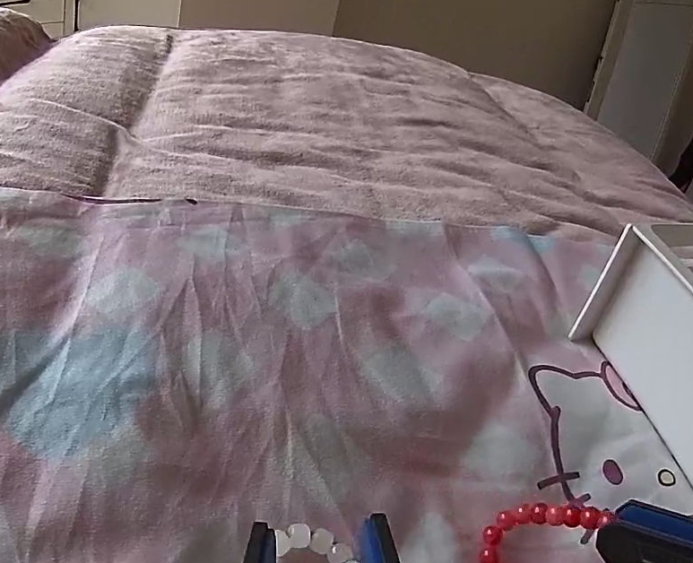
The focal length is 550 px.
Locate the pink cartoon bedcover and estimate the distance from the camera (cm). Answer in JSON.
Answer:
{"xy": [36, 407], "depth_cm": 21.1}

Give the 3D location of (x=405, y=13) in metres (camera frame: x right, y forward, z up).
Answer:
(0.167, 1.379, 0.740)

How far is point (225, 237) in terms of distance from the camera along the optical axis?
0.342 m

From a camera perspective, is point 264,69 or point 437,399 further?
point 264,69

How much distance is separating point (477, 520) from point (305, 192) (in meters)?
0.268

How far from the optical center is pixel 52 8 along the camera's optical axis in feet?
4.444

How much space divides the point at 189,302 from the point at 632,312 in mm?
273

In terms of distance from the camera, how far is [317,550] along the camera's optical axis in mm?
207

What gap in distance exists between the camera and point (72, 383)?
22.7cm

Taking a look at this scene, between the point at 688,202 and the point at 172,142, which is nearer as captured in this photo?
the point at 172,142

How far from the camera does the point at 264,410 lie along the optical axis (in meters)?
0.248

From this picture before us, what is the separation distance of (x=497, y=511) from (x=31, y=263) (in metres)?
0.284

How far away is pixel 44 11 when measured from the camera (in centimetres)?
135.3

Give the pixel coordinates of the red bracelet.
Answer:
[537, 560]

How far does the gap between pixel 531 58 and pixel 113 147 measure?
1.435 metres

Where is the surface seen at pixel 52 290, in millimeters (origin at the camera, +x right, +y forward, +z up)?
(-158, 270, 1)

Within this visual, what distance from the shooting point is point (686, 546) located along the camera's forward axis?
15.2 cm

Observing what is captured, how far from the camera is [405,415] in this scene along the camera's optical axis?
270 millimetres

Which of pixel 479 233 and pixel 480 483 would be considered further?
pixel 479 233
